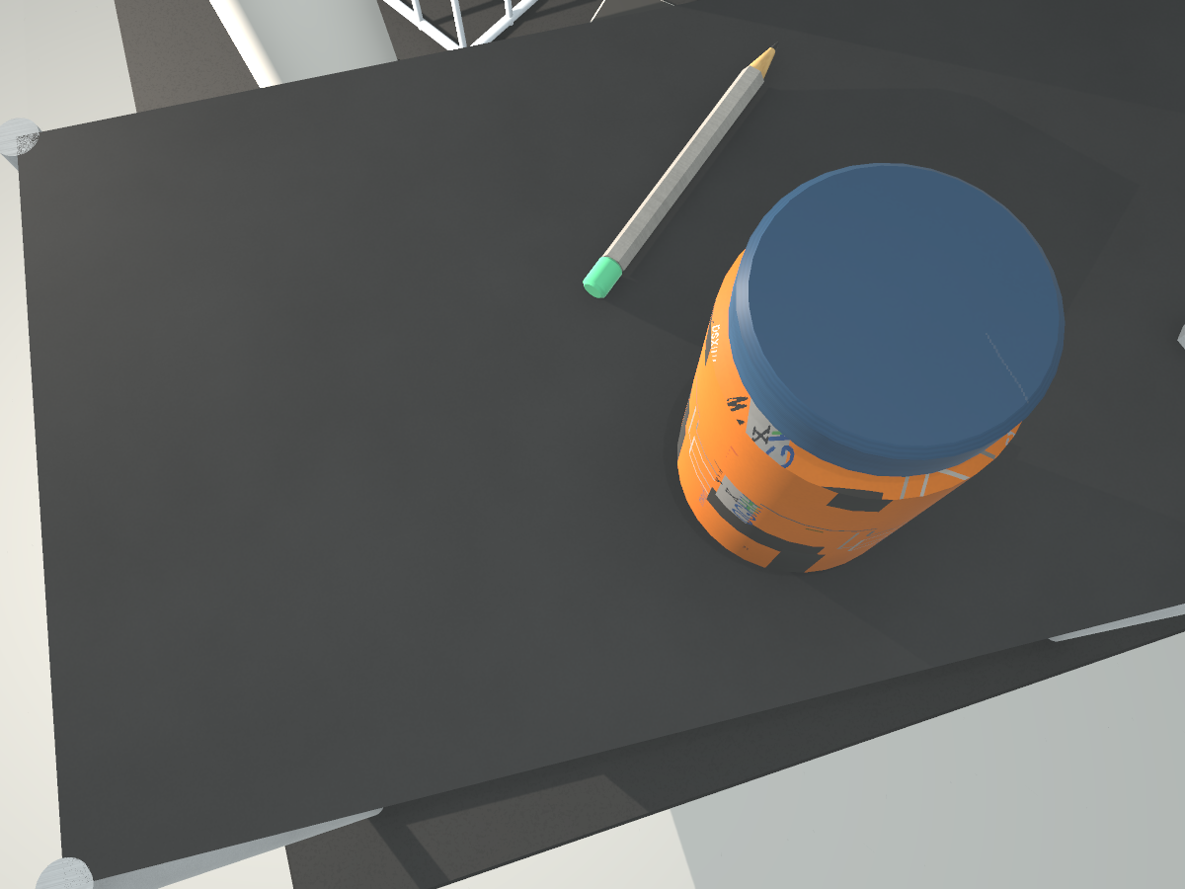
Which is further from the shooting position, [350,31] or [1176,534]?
[350,31]

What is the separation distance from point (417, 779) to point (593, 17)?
655 mm

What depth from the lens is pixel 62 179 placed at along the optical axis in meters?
0.305

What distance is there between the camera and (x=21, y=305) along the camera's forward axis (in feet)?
4.648

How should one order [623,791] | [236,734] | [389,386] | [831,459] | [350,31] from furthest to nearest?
[623,791], [350,31], [389,386], [236,734], [831,459]

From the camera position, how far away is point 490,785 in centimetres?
57.6

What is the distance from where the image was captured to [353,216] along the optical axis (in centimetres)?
30.0

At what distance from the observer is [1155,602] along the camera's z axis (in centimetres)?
26.2

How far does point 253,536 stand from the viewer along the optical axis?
0.269 m

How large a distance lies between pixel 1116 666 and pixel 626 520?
4.038ft

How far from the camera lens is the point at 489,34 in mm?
735

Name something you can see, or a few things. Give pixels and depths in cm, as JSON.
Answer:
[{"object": "pencil", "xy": [676, 177], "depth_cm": 29.5}]

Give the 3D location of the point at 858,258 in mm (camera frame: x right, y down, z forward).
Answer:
(50, -35, 174)

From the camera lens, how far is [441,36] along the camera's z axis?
73.5 centimetres

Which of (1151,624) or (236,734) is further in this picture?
(1151,624)

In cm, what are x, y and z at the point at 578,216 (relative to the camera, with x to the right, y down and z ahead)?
(-0.5, -7.3, 30.0)

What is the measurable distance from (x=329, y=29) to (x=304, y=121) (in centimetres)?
12.6

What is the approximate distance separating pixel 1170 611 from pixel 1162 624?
0.502 feet
